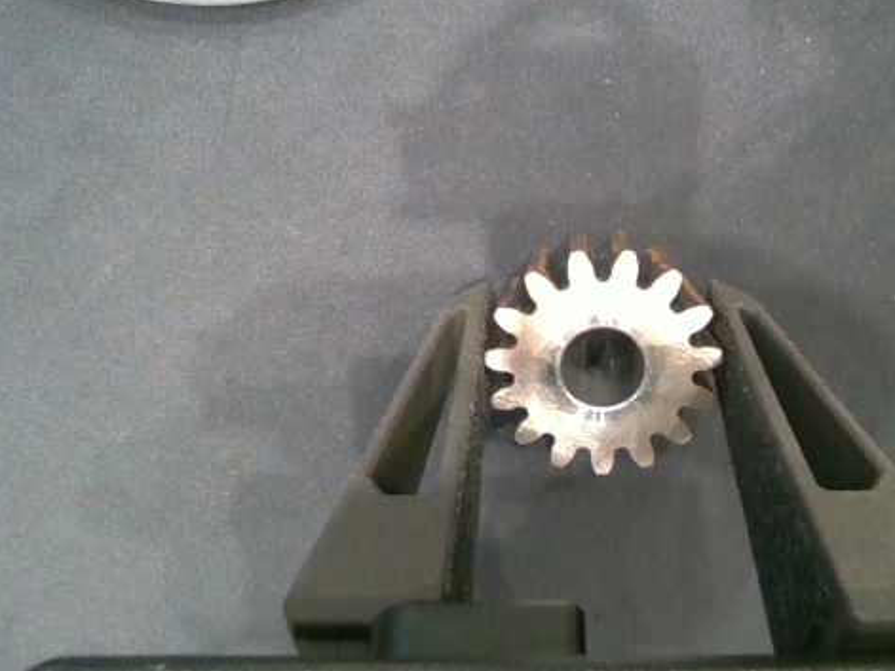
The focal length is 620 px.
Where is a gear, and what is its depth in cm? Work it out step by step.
Pixel: (599, 405)
Edge pixels: (604, 282), (604, 474)
Apparent size = 474 − 282 = 192 px
Real size ≈ 3.6 cm
Depth = focal length × real size ÷ apparent size = 620 × 3.6 ÷ 192 = 11.6 cm
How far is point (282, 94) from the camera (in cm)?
12.1
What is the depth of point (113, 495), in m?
0.15
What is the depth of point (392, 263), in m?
0.13
